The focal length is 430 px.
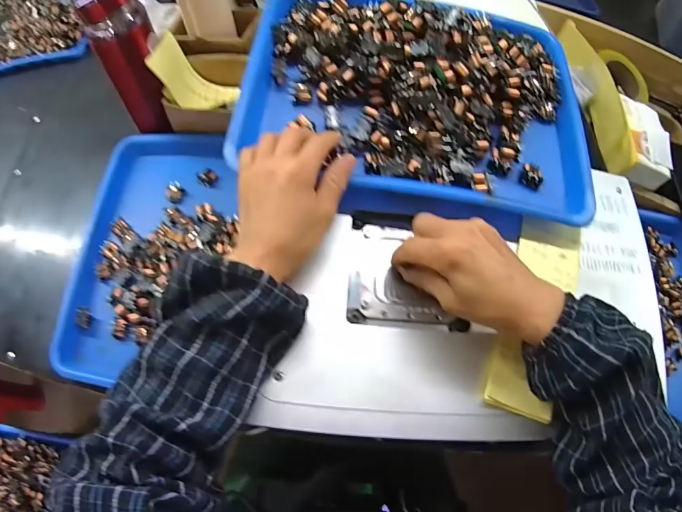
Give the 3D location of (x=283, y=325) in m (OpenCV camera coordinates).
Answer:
(-0.039, 0.048, 0.288)

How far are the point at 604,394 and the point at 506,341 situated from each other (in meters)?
0.09

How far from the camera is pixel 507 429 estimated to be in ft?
0.93

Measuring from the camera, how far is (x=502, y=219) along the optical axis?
13.55 inches

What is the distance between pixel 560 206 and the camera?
34.9 cm

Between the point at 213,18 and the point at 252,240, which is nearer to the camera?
the point at 252,240

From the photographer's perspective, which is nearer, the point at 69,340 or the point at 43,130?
the point at 69,340

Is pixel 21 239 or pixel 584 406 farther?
pixel 21 239

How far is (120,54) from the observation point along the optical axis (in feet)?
1.36

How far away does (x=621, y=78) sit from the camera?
1.868 feet

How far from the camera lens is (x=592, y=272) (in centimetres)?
33.4

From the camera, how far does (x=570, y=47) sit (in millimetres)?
578

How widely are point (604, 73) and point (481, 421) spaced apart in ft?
1.83

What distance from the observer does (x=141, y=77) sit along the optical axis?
0.45 meters

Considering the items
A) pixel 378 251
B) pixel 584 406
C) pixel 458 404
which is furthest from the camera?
pixel 378 251

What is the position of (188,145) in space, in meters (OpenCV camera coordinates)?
(-0.199, -0.149, 0.525)

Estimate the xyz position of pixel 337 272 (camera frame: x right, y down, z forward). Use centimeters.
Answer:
(-0.3, 1.3, 33.1)

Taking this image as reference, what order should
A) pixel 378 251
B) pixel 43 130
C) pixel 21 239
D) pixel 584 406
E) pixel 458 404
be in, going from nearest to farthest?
pixel 584 406 < pixel 458 404 < pixel 378 251 < pixel 21 239 < pixel 43 130

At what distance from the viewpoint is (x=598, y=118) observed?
0.55 m

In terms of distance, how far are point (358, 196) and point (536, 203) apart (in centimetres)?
16.0

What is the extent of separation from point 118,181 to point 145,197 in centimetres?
5.2

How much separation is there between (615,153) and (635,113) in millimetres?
83

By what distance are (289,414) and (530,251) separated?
23.6 centimetres
